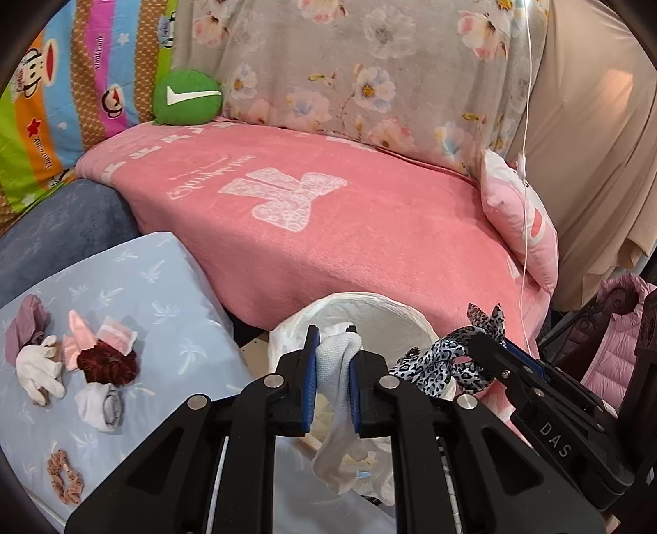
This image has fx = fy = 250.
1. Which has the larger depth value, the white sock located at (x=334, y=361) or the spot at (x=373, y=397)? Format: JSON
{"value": "white sock located at (x=334, y=361)"}
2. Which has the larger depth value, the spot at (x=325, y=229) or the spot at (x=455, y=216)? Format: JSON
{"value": "spot at (x=455, y=216)"}
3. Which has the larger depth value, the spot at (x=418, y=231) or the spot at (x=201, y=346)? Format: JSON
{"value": "spot at (x=418, y=231)"}
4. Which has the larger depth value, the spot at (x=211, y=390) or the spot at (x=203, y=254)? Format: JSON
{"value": "spot at (x=203, y=254)"}
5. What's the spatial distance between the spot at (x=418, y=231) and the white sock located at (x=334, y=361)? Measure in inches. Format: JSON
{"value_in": 18.1}
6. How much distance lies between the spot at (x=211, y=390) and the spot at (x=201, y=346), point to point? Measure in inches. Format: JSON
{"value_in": 2.5}
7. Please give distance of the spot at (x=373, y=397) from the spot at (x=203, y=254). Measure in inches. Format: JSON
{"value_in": 19.0}
